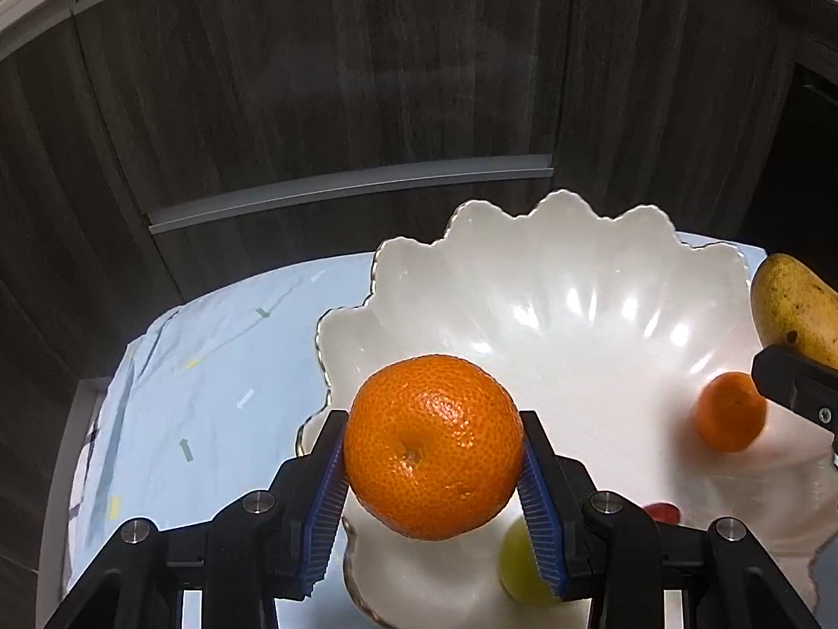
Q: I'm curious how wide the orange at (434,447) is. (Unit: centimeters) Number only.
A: 4.3
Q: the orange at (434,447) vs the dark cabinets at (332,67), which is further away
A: dark cabinets
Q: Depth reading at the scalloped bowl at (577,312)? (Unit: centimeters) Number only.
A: 27.1
